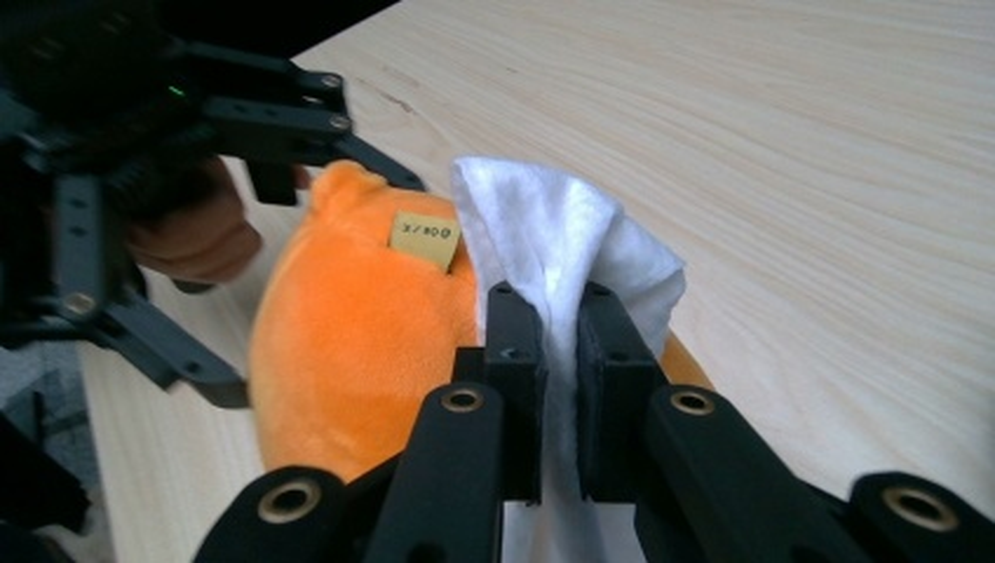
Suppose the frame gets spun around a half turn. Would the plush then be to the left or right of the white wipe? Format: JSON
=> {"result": "right"}
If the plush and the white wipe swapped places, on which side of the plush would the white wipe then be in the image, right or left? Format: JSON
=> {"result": "left"}
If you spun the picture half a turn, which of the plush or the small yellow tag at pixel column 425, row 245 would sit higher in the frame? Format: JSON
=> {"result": "the plush"}
